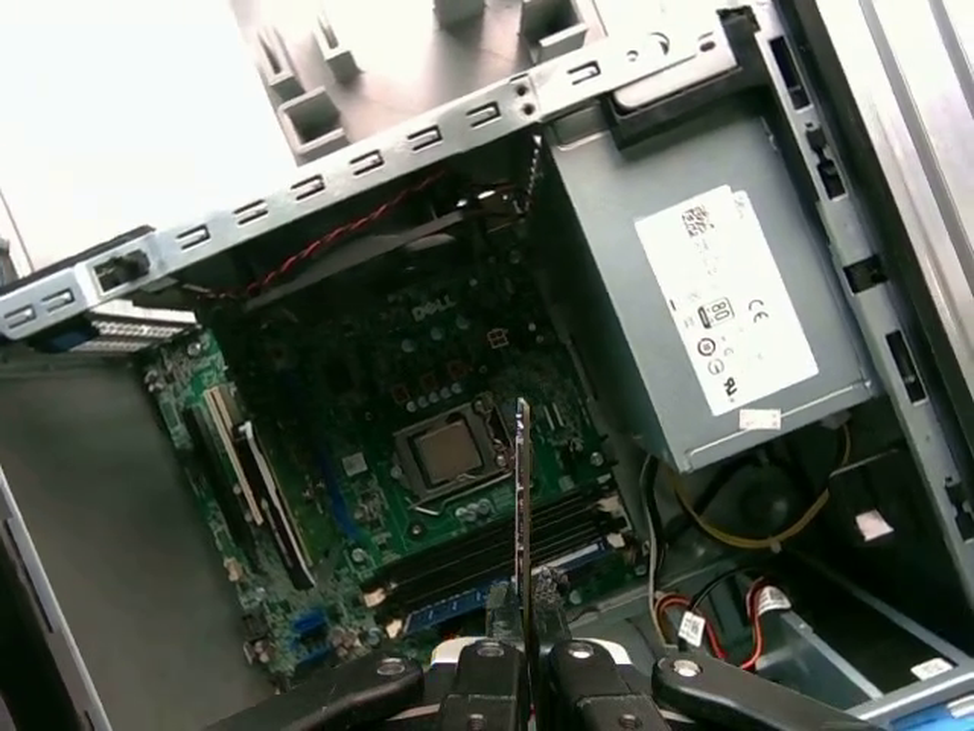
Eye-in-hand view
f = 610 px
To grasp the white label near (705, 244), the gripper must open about 1.7 inches.
